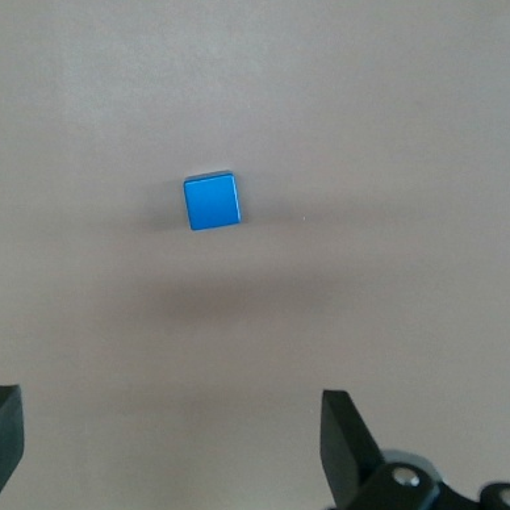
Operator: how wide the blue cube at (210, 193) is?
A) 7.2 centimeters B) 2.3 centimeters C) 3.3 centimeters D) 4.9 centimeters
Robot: D
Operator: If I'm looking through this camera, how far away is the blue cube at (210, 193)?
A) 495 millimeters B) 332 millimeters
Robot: A
